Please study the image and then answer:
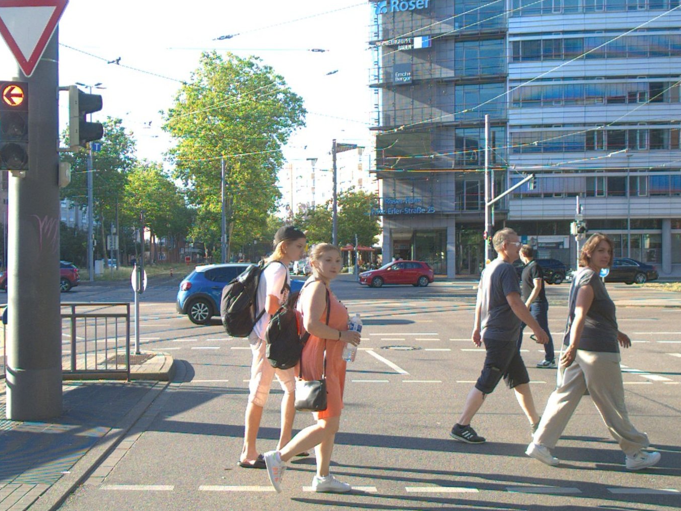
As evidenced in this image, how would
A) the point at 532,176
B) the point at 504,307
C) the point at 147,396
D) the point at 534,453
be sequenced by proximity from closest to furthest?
the point at 534,453 < the point at 504,307 < the point at 147,396 < the point at 532,176

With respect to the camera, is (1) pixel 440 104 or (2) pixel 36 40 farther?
(1) pixel 440 104

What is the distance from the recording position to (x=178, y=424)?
776 cm

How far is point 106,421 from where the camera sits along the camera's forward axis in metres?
7.76

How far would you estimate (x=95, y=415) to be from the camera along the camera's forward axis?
26.6 ft

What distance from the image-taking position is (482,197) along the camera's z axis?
62408mm

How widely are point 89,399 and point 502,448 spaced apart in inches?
180

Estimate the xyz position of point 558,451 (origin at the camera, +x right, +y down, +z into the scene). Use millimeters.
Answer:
(1768, 1515, 6682)

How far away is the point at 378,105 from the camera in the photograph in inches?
2548

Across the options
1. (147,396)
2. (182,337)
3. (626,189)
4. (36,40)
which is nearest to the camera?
(36,40)

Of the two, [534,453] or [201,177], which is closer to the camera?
[534,453]

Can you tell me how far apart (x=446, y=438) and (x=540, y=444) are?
106 cm

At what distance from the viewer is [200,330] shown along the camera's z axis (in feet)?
62.1

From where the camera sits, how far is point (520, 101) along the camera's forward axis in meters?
61.9

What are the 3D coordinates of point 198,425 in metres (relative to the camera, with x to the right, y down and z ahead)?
(-1.35, 1.55, 7.73)

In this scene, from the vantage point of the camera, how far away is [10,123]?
24.6 feet

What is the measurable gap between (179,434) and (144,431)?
368 mm

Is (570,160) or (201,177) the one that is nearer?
(570,160)

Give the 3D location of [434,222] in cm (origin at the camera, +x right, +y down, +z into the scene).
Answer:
(736, -249, 6443)

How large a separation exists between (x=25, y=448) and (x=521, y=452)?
4042 mm

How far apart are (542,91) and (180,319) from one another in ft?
155

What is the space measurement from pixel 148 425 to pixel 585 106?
191 ft

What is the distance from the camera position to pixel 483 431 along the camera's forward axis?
7.30 m
